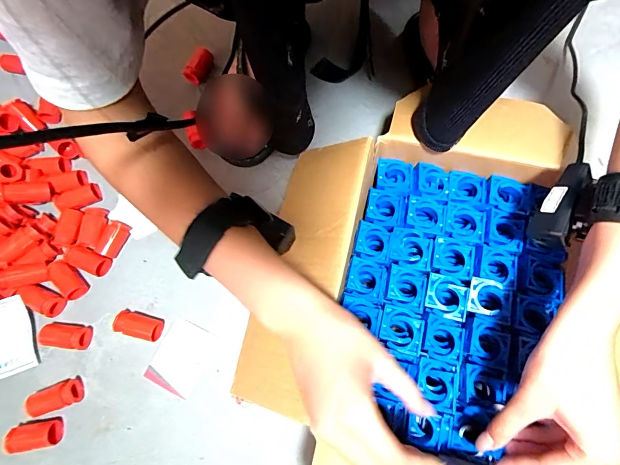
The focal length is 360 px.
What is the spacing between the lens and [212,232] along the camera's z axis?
278mm

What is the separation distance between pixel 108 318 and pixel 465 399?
385 millimetres

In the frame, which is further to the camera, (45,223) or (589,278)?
(45,223)

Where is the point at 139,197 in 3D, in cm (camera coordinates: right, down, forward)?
(-12.5, -2.6, 27.8)

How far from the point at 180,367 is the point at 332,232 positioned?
0.23 metres

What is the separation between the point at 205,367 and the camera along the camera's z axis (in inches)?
15.85

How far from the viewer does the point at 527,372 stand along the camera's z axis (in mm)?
246

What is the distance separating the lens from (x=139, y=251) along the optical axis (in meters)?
0.45

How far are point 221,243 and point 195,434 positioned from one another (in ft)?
0.77

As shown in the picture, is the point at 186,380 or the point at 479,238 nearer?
the point at 479,238

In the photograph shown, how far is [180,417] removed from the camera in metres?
0.39

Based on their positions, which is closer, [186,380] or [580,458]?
[580,458]

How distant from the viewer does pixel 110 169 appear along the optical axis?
27.7cm

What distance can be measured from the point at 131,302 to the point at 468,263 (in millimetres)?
372

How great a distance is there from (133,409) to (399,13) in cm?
63.1

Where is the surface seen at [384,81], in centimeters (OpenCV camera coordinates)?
(10.6, -21.2, 50.6)

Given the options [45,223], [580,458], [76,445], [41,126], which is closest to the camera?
[580,458]

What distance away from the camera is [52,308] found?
0.42m

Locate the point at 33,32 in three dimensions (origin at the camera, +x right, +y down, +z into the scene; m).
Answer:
(-0.154, -0.112, 0.214)

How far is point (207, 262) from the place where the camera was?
27.5 cm

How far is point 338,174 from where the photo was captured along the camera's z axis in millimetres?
371

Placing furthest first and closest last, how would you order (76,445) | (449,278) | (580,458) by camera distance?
1. (76,445)
2. (449,278)
3. (580,458)
